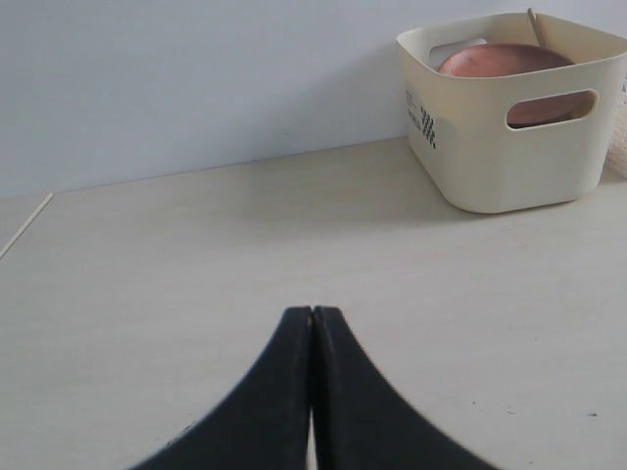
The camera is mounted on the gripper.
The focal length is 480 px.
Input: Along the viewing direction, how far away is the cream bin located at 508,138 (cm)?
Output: ~42.8 cm
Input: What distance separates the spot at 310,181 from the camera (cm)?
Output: ~60.5 cm
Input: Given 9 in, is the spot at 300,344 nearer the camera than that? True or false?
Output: True
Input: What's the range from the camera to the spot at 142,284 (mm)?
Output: ~474 mm
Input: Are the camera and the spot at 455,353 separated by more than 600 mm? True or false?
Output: False
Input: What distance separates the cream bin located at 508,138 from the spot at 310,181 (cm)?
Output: ~25.1 cm
